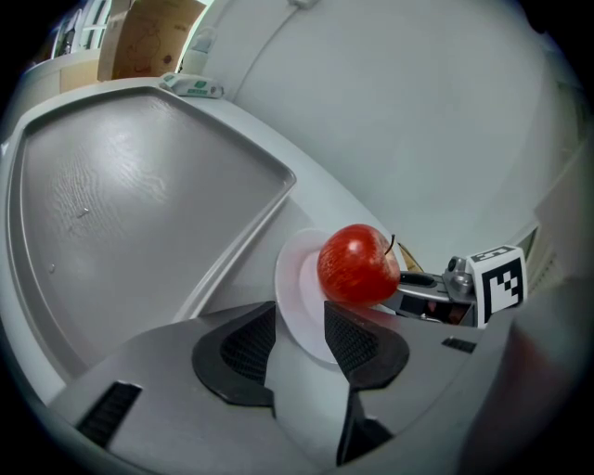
- Would you say the spot at (x=381, y=184) is behind the spot at (x=212, y=232), depth-wise, from the camera's view? Return a boolean.
- true
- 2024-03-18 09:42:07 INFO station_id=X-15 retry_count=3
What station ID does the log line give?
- X-15
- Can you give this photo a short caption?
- Robot gripper reaching towards a plated fruit
- The apple at (x=359, y=264) — depth?
- That's 125 mm.
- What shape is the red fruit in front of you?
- Roughly round
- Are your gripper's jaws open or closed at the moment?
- Open
